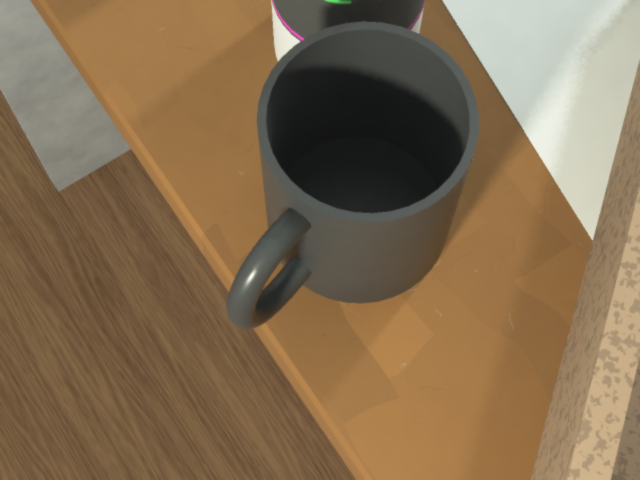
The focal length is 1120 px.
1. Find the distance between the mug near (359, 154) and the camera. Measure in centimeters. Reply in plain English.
That's 44.8 centimetres.
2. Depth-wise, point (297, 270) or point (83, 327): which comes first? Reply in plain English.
Point (297, 270), by the look of it.
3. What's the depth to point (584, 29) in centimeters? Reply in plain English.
Roughly 47.2 centimetres from the viewpoint.
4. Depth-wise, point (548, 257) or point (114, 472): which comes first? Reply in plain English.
Pretty sure it's point (548, 257).
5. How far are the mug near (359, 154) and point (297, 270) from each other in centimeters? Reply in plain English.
Roughly 6.5 centimetres.
